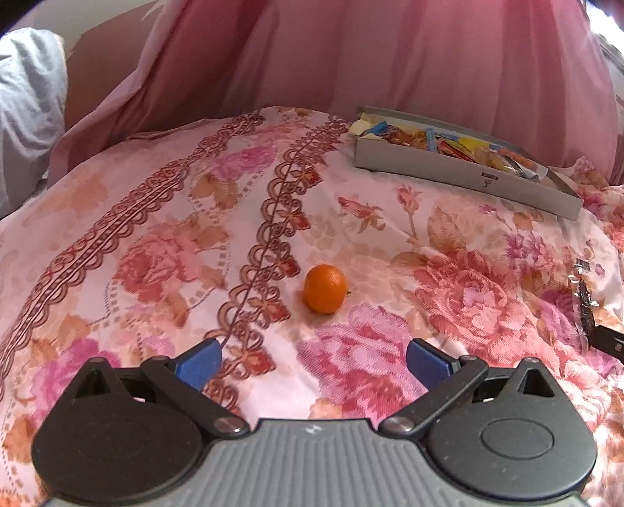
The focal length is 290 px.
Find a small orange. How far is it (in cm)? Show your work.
Location: (326, 289)
Edges: (321, 312), (330, 265)
Apparent size = sqrt((330 - 321)^2 + (312 - 265)^2) = 48 px
Real size: about 3.5 cm
Distance from the camera = focal length * real size / apparent size = 290 * 3.5 / 48 = 21.1 cm
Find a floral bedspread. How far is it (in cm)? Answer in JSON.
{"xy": [187, 234], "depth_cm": 25.2}
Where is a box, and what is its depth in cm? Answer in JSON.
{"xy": [549, 194], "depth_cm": 27.9}
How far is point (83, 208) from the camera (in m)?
0.252
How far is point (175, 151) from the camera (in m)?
0.379
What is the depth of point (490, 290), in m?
0.256
